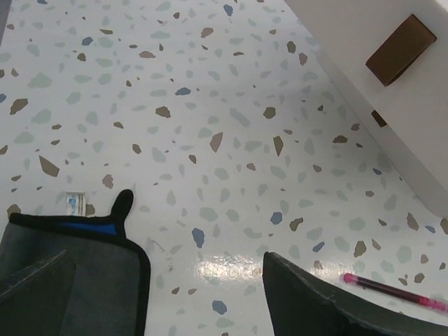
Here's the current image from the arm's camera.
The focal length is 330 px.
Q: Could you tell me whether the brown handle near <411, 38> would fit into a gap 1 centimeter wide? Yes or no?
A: no
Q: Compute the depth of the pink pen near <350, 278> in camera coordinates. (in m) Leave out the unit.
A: 0.336
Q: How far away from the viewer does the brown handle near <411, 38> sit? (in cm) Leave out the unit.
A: 18.3
